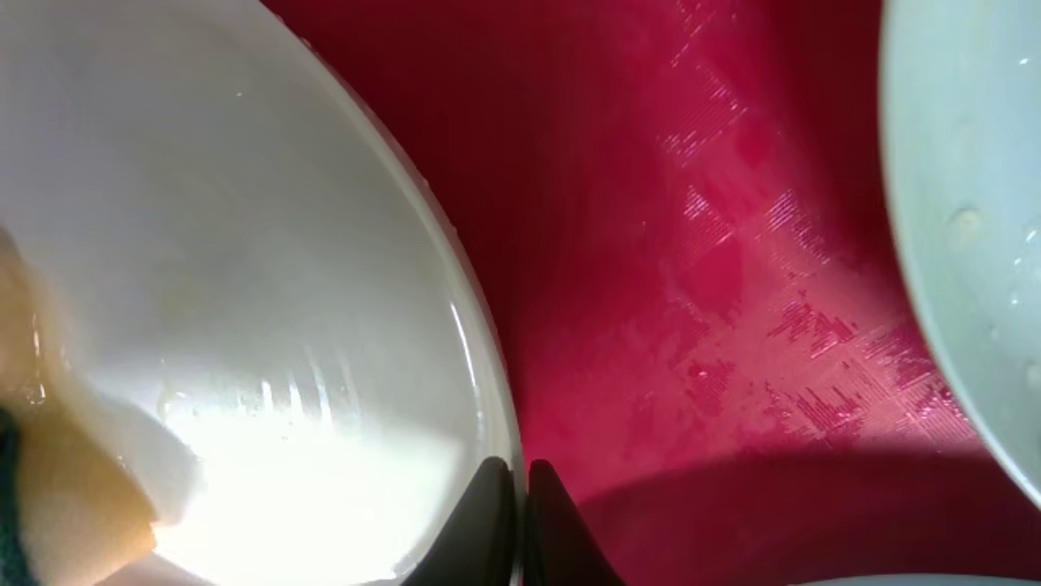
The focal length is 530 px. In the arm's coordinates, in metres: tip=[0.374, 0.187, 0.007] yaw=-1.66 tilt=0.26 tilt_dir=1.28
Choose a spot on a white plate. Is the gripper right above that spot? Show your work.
White plate: at (222, 222)
Going straight down, the gripper lands at: (532, 437)
Offset right in the image: about -0.063 m
Offset up in the image: about 0.042 m
Image right, in the arm's axes = (cos(yaw), sin(yaw)) = (cos(-1.66), sin(-1.66)) = (-0.089, -0.996)
Image up, in the arm's axes = (-sin(yaw), cos(yaw)) = (0.996, -0.089)
Move = offset right * image right + offset up * image up = -0.063 * (-0.089, -0.996) + 0.042 * (0.996, -0.089) = (0.047, 0.059) m
Target = tip + move = (0.374, 0.187) + (0.047, 0.059) = (0.421, 0.246) m
Length of the move = sqrt(0.047^2 + 0.059^2) = 0.075 m
Lined up (within 0.02 m)? 0.075 >= 0.02, so no
